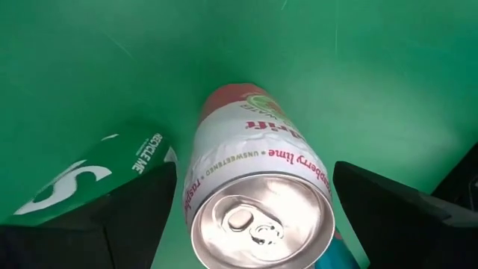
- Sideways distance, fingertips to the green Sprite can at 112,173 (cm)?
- Left: 7.6cm
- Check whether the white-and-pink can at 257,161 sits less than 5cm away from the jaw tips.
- Yes
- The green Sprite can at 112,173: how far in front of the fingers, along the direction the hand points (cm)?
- 1.6cm
